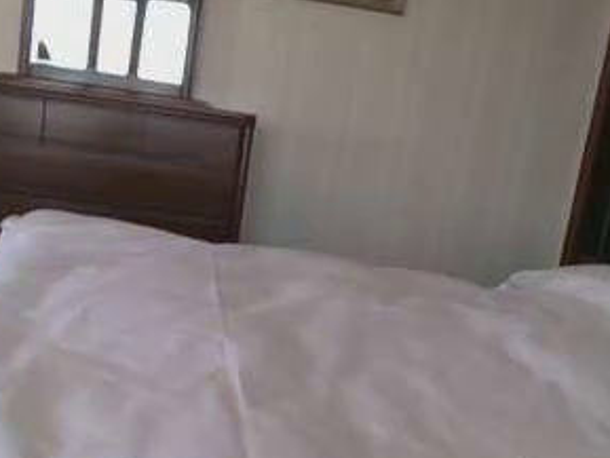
depth at point (480, 281) (feet): 12.7
distance camera to point (180, 60) (feet): 11.4
closer: point (513, 323) or point (524, 212): point (513, 323)
point (256, 294) camera depth (feet): 3.7
distance from camera to point (182, 41) (feet): 11.4
point (115, 110) depth value (feet): 9.9
